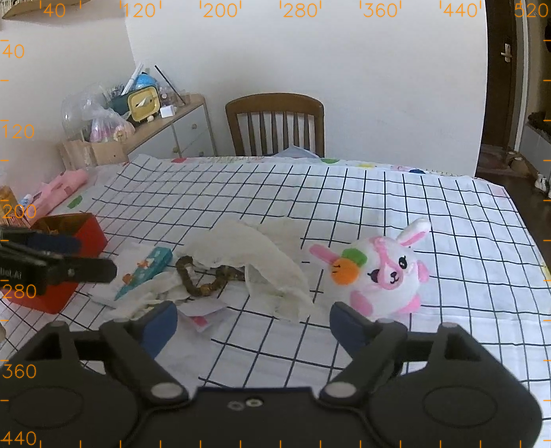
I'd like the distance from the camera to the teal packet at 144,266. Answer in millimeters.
About 376 millimeters.
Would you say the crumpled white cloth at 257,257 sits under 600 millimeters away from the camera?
yes
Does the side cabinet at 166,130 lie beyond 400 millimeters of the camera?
yes
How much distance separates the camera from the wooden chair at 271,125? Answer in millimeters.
Somewhere near 1230 millimeters.
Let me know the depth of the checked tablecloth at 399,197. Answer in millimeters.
About 479 millimeters.
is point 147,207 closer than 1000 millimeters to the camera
yes
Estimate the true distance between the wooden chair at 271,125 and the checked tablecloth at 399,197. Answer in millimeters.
My estimate is 873 millimeters.
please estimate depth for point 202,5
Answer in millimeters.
I'd say 993 millimeters.
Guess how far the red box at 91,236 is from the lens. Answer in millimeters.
I'd say 431 millimeters.
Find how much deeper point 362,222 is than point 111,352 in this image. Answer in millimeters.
Point 362,222 is 370 millimeters farther back.
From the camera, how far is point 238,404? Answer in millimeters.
The depth is 51 millimeters.
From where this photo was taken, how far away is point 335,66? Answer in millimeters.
I'd say 1063 millimeters.
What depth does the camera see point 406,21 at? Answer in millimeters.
It's roughly 864 millimeters from the lens.
